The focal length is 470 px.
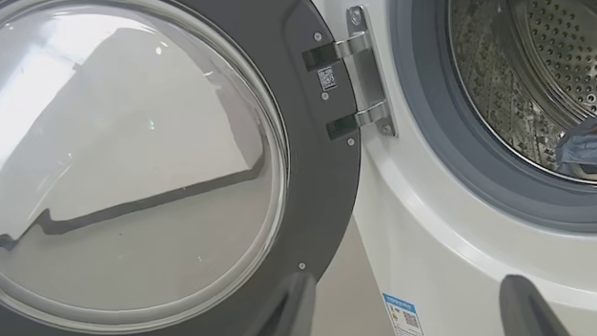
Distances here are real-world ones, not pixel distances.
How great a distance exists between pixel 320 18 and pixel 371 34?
0.052 metres

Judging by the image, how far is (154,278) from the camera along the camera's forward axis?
0.451 metres

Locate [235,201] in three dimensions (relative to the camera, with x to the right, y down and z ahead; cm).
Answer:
(-5.9, 3.3, 45.7)

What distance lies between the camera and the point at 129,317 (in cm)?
45.6

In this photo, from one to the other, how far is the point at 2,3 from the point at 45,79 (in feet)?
0.189

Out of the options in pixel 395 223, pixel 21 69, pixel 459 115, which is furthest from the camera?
pixel 395 223

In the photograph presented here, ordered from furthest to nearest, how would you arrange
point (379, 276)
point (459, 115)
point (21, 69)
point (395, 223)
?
point (379, 276), point (395, 223), point (459, 115), point (21, 69)

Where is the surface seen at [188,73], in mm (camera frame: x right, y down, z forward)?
(-88, -77, 415)

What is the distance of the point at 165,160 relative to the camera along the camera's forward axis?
42.5 cm

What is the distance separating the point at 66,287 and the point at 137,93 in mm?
178

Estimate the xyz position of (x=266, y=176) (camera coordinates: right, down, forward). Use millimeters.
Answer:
(-30, 9, 462)

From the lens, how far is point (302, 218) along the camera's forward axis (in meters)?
0.486

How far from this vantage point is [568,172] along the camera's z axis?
17.70 inches

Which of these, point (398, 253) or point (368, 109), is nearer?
point (368, 109)

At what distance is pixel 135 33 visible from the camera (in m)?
0.397

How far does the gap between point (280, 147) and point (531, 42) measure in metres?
0.418

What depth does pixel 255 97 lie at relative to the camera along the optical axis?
17.38 inches

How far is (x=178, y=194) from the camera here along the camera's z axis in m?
0.436

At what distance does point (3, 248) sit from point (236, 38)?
0.252 meters

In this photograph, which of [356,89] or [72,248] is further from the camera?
[356,89]

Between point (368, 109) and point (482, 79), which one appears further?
point (482, 79)

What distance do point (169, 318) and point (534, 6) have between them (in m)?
0.596

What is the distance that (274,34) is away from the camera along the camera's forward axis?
439 millimetres
